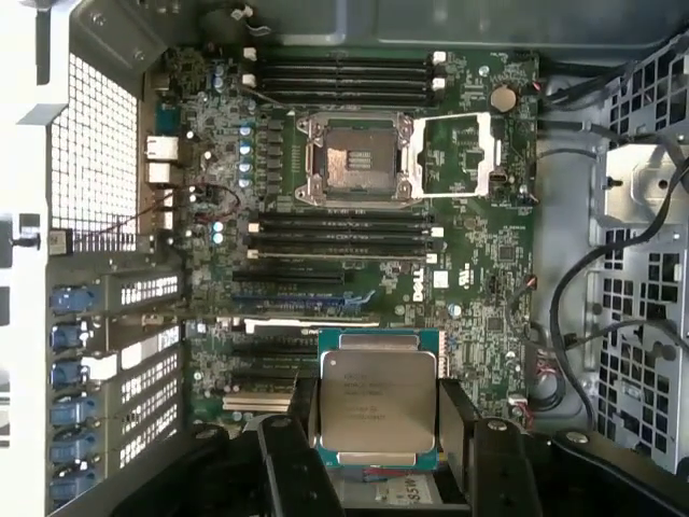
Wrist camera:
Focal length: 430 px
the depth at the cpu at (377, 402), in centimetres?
The camera is 15.7 cm from the cpu at (377, 402).

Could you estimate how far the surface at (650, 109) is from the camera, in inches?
It's about 11.8 in away.

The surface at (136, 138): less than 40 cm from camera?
yes

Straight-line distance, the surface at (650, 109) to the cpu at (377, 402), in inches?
Looks like 11.7 in.

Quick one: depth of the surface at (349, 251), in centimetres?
Maybe 34.6 cm.

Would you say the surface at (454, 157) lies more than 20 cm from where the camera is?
yes

